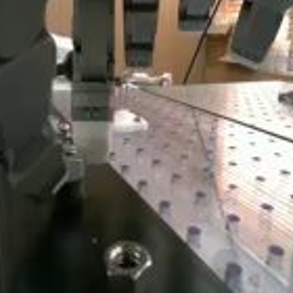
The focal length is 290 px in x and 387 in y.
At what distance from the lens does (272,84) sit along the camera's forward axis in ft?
2.193

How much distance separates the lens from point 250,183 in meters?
0.187

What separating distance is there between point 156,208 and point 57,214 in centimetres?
5.2

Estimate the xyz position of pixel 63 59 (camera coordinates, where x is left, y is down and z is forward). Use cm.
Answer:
(33.3, -26.3, 112.4)

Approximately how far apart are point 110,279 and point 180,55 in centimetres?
328.9

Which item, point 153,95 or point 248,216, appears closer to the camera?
point 248,216

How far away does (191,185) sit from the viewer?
0.587 feet

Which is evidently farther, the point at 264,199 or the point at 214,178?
the point at 214,178

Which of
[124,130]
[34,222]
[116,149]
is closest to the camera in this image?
[34,222]

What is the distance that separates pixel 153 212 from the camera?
0.134 m

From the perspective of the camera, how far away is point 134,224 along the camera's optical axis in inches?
4.89

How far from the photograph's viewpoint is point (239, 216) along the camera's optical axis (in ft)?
0.493

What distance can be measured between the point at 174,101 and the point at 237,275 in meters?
0.318

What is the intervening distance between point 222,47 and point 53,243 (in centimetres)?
336.6

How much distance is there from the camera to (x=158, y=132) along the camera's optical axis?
276 mm

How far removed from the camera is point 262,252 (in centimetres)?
12.6

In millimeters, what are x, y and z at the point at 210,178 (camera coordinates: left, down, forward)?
(-41, 16, 189)
